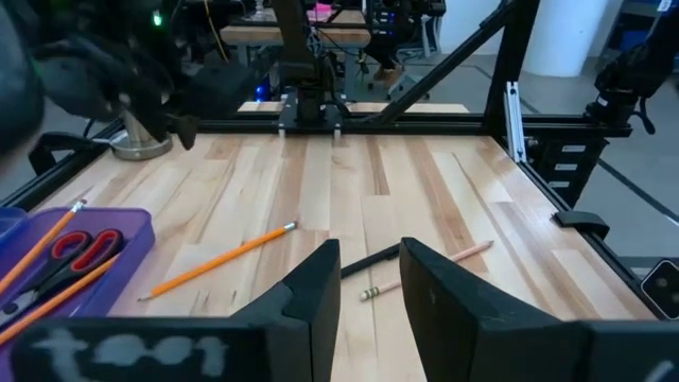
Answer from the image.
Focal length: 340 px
Q: Forward distance along the gripper's axis, fingertips to the orange pencil at (27,260)? I need it in m. No need to be exact.
A: 0.21 meters
Q: To point the jaws dead-on at the orange pencil at (27,260), how much should they move horizontally and vertically in the end effector's frame? I need it in m. No need to be exact.
A: left: 0.34 meters / down: 0.13 meters
